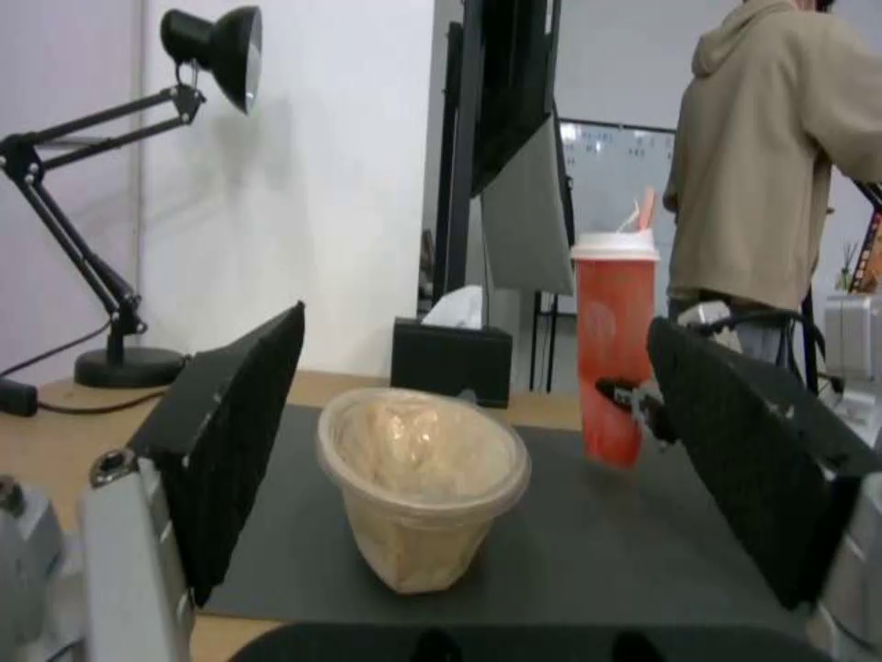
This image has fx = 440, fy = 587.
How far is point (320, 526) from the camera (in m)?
0.36
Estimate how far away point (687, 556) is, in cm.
36.0
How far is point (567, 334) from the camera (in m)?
2.94
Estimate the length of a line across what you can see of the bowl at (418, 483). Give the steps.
Real size ≈ 14.1 cm
Opposite edges: (323, 412), (486, 534)
Size in pixels = √((486 − 323)² + (534 − 412)²) = 204 px
